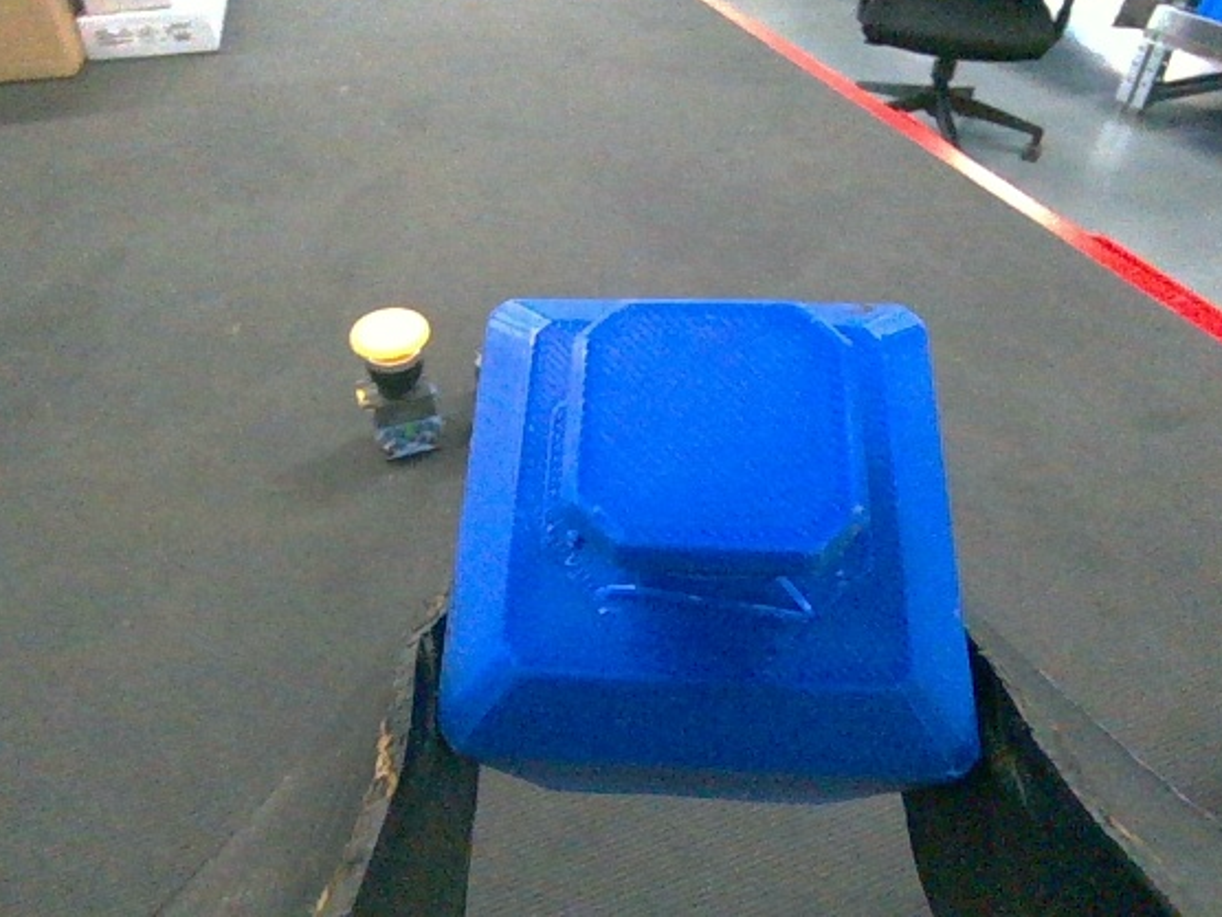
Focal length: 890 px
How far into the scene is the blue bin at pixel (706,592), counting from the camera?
approx. 2.7in

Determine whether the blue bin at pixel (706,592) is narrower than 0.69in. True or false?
false

